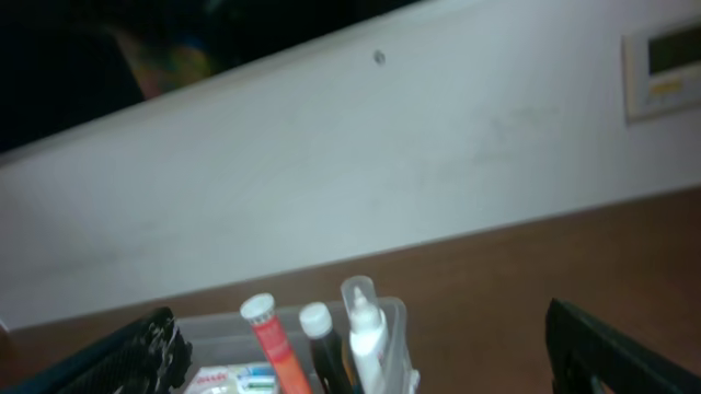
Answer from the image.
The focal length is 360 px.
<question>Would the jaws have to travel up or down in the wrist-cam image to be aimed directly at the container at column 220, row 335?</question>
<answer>down</answer>
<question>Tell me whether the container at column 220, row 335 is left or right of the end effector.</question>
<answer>left</answer>
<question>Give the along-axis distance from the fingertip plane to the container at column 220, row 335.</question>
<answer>26 cm</answer>
